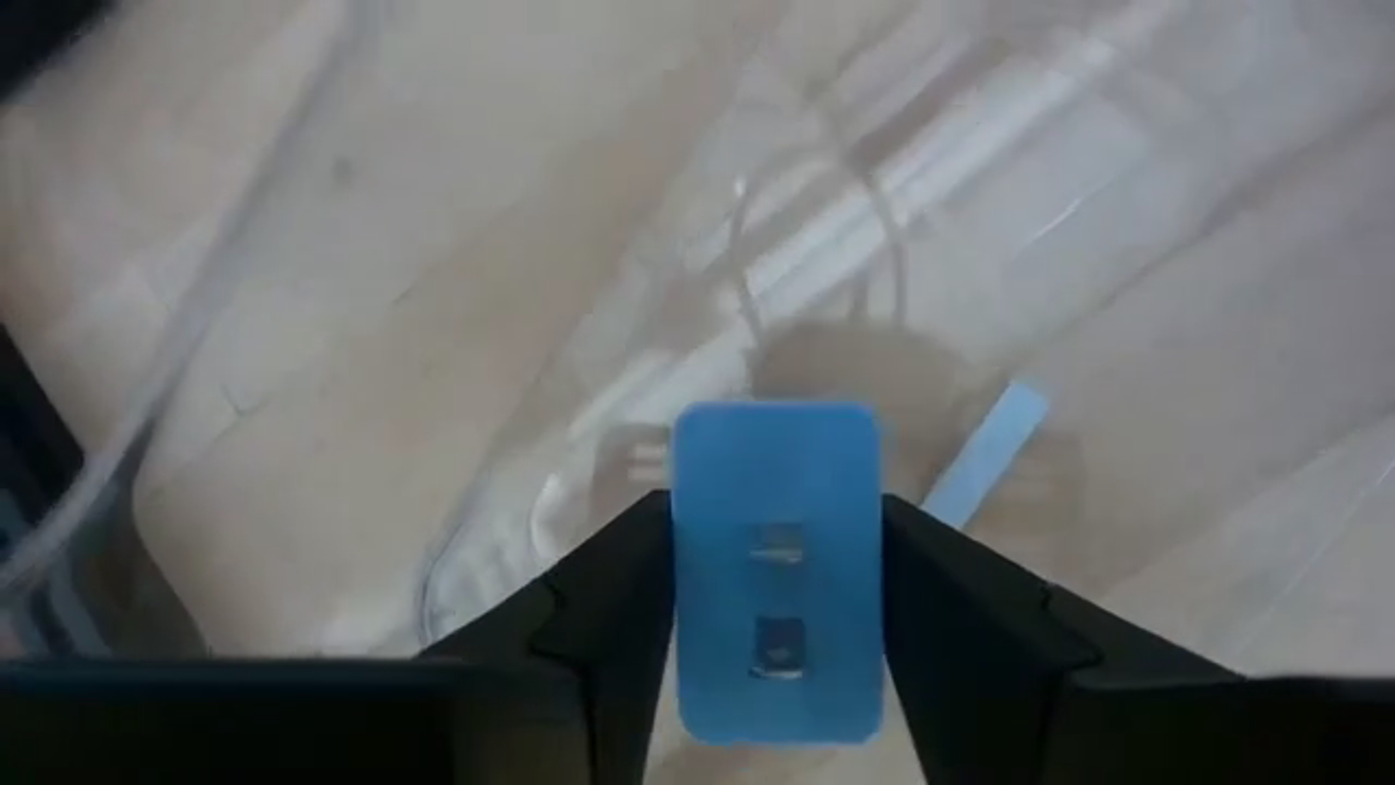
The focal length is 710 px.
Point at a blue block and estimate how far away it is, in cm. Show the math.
Location: (777, 461)
Edge pixels: (777, 404), (777, 744)
Size in pixels = 744 - 404 = 340 px
True size ~ 4.4 cm
Depth = focal length * true size / size in pixels = 710 * 4.4 / 340 = 9.2 cm
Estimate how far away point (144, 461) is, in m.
0.169
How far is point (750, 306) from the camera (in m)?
0.149
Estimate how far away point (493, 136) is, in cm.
15.5
